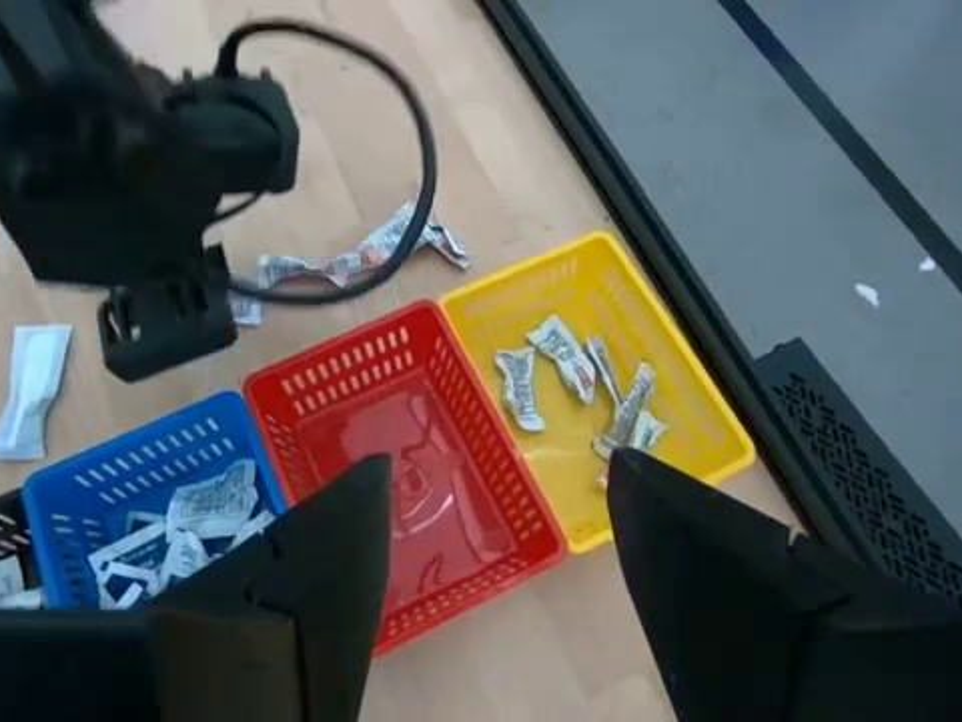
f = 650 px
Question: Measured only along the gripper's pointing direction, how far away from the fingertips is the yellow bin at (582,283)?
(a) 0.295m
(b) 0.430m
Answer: a

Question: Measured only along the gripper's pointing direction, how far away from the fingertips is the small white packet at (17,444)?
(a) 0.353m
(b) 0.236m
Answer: b

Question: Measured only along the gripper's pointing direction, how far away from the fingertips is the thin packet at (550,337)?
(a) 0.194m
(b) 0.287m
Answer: b

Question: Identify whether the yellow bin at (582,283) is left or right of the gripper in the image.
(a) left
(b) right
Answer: b

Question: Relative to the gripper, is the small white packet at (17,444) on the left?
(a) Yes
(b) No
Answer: a

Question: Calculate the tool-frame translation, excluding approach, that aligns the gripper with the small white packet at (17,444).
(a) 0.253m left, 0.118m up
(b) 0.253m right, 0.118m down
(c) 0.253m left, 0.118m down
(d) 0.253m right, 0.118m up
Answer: c

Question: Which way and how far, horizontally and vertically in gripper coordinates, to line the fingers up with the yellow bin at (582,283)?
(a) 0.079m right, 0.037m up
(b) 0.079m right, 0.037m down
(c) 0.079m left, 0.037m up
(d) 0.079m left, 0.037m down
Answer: b

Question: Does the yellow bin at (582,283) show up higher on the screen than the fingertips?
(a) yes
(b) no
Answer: a

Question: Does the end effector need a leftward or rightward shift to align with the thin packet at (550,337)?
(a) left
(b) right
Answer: b

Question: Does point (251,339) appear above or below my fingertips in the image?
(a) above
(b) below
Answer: a

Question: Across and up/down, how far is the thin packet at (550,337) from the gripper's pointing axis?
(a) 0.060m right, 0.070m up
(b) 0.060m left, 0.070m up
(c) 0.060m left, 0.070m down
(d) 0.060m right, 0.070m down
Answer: d

